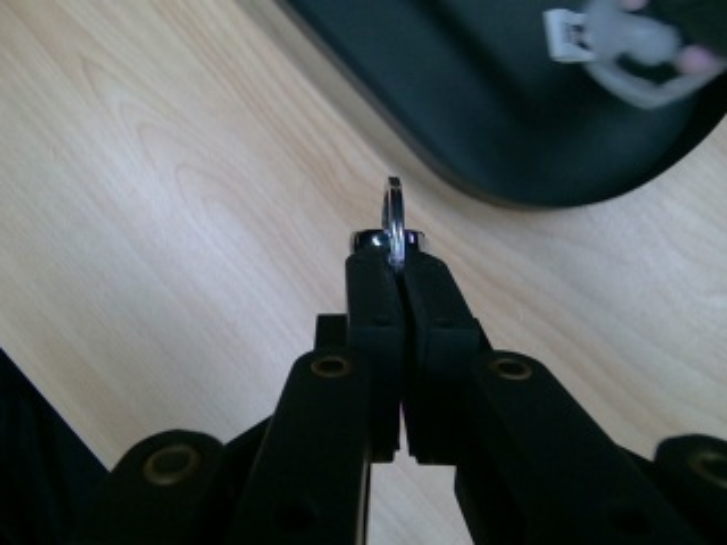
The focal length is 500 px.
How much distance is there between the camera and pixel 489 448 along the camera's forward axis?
0.064 metres

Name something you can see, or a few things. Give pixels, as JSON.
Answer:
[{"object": "small metal key ring", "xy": [394, 214]}]

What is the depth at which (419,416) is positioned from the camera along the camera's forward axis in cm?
8.1

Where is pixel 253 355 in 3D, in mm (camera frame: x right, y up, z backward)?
(-56, -42, -250)

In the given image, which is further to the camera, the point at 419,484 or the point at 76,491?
the point at 76,491

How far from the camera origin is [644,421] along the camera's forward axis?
24.0cm

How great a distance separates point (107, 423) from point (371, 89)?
21.9cm

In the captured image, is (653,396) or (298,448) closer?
(298,448)

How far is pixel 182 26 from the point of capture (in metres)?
0.247

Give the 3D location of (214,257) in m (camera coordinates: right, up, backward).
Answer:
(-0.076, 0.007, -0.250)

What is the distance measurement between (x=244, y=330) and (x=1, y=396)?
0.164 m

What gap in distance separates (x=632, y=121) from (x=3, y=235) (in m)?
0.323

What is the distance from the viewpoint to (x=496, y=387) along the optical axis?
0.069 meters

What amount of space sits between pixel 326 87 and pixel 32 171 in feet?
0.527

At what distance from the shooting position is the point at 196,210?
0.249 m

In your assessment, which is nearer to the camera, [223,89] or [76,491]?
[223,89]

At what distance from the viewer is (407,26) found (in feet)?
0.783

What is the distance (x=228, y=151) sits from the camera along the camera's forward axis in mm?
247
